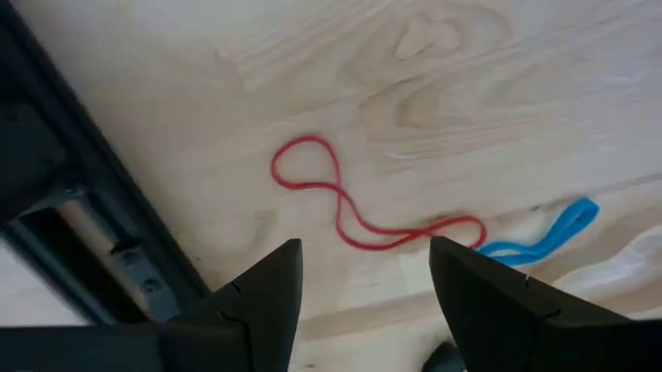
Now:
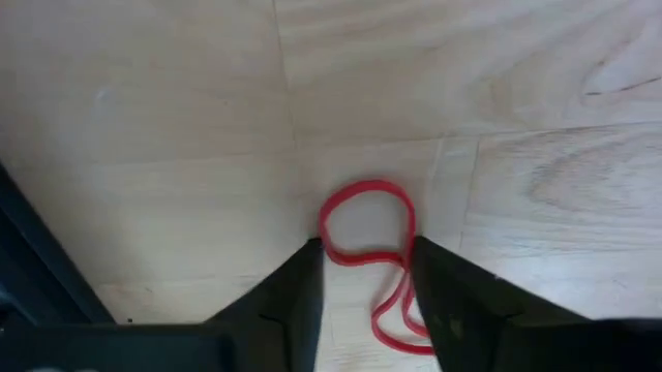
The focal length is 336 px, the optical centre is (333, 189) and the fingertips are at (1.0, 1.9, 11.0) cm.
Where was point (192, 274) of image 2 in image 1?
[225, 216]
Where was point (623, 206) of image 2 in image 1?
[459, 118]
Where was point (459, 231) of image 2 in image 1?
[368, 157]
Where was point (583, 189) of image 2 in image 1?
[430, 113]
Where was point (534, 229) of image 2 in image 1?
[413, 145]
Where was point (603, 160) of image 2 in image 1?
[430, 94]
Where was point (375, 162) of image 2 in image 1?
[301, 125]
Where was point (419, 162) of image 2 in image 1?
[326, 119]
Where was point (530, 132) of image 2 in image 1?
[379, 89]
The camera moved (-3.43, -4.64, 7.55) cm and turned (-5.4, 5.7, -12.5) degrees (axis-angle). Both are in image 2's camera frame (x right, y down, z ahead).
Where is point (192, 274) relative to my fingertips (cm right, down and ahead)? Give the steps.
In image 1: (225, 216)
Lens distortion: small
With the camera's turn undone = (225, 216) rotated by (5.4, -5.7, 12.5) degrees = (187, 156)
Shift in y = 156 − 274 = -118 px
Pixels from centre = 156 − 189 = -33 px
Depth = (focal length × move down − pixels from centre × move ahead) / shift = (336 × (-4.64) − (-33) × 7.55) / (-118) = (-1559.04 − (-249.15)) / (-118) = -1309.89 / (-118) = 11.1 cm
Right of the camera = (x − centre x) × depth / focal length = (192 − 333) × 11.1 / 336 = -4.7 cm
Down from the camera = (y − centre y) × depth / focal length = (274 − 189) × 11.1 / 336 = 2.8 cm
Offset = (right, down, depth) − fingertips = (-4.7, 2.8, 11.1) − (1.0, 1.9, 11.0) = (-5.7, 0.9, 0.1) cm
Between the fingers? no
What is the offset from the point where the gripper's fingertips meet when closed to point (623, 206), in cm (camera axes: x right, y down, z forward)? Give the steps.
In image 1: (459, 118)
Lens distortion: small
With the camera's turn undone = (459, 118) rotated by (5.4, -5.7, 12.5) degrees = (440, 113)
Shift in x = 440 − 623 = -183 px
Pixels from centre = 440 − 333 = 107 px
Depth = (focal length × move right − pixels from centre × move ahead) / shift = (336 × (-3.43) − 107 × 7.55) / (-183) = (-1152.48 − 807.85) / (-183) = -1960.33 / (-183) = 10.7 cm
Right of the camera ≈ 9.4 cm
Down from the camera ≈ 0.6 cm
Offset = (right, down, depth) − fingertips = (9.4, 0.6, 10.7) − (1.0, 1.9, 11.0) = (8.4, -1.3, -0.3) cm
Between the fingers? no
